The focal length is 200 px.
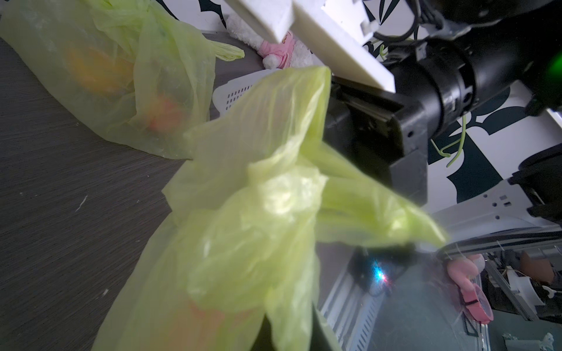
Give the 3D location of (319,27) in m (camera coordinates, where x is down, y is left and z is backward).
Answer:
(-0.060, -0.015, -0.089)

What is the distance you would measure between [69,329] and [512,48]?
45.1 centimetres

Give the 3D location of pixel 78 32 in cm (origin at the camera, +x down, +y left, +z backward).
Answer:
(-15.4, 25.1, -23.7)

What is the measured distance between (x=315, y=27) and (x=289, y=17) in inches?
0.49

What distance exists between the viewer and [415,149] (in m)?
0.091

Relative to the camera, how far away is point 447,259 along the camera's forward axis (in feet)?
2.391

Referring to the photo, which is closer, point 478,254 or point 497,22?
point 497,22

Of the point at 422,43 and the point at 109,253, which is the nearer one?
the point at 422,43

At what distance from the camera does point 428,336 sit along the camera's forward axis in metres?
0.523

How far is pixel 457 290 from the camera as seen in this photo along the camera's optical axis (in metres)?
0.705

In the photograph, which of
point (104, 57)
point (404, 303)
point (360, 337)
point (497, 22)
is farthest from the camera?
point (404, 303)

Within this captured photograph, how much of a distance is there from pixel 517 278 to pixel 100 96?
5.502 feet

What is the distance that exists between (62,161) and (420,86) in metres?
0.424

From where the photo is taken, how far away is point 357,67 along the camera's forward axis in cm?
10.0

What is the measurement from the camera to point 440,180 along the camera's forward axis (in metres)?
0.662

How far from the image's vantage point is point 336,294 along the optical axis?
428mm

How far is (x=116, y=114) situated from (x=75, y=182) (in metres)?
0.105

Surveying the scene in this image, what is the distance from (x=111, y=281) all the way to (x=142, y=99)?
0.770 feet

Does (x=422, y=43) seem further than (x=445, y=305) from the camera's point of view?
No

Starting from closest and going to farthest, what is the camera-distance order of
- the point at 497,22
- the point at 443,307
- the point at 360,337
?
1. the point at 497,22
2. the point at 360,337
3. the point at 443,307

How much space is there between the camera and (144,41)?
0.254 metres

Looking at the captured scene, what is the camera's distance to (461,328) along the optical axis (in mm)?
615

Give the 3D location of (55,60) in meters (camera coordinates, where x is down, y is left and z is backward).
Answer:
(-0.131, 0.300, -0.255)
